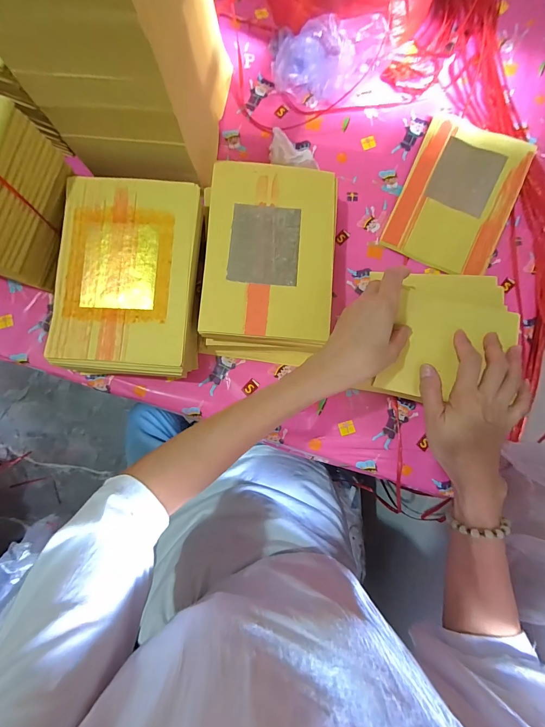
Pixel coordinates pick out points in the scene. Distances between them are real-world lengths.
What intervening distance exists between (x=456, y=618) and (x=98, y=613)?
1.121 feet

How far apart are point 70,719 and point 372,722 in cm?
17.5

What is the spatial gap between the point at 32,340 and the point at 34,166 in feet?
0.715

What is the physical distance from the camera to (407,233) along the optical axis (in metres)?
0.461

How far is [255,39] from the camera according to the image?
50.4cm

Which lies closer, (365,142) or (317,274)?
(317,274)

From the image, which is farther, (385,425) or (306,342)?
(385,425)

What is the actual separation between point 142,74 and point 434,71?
18.27 inches

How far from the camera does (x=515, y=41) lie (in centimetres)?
50.8

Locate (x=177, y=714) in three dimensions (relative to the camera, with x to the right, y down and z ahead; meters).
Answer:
(-0.052, 0.194, 0.174)

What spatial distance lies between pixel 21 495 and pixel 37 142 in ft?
4.159

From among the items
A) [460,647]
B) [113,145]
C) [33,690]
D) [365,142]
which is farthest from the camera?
[365,142]

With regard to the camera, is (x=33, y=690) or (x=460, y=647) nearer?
(x=33, y=690)

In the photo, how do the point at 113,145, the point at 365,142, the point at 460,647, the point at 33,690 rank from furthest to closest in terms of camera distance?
1. the point at 365,142
2. the point at 113,145
3. the point at 460,647
4. the point at 33,690

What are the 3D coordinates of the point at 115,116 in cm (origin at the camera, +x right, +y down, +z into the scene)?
(-18.0, -28.4, 36.0)

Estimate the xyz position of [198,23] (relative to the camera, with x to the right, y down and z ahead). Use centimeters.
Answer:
(-9.0, -41.1, 38.0)

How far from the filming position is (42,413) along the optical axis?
114.3 centimetres

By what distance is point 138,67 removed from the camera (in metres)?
0.306

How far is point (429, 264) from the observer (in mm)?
461

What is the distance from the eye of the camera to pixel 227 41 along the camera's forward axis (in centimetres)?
47.8

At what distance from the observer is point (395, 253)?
46.1 cm

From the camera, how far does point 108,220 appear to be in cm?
39.4

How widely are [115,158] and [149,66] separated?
0.465 feet
